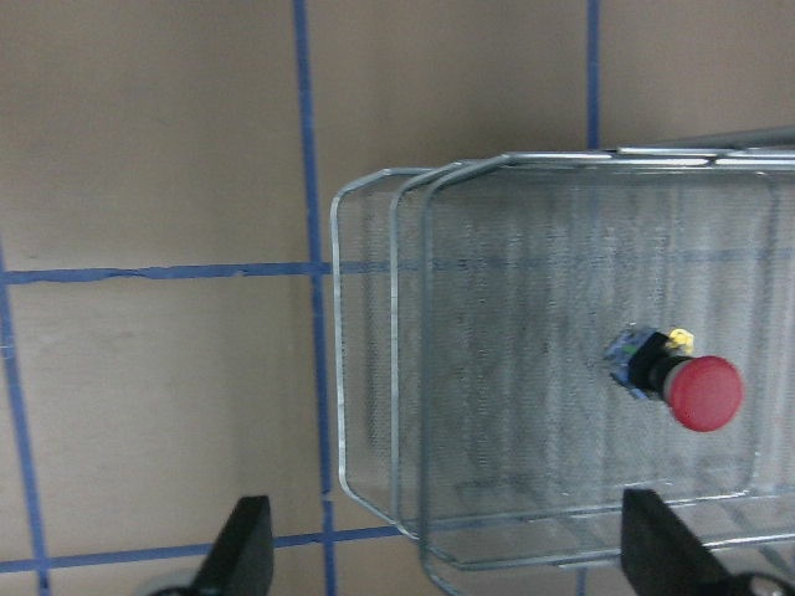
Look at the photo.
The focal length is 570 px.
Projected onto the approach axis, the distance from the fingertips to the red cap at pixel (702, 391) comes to 125 mm.
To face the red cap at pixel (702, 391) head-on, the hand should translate 138 mm right and 1 mm up.
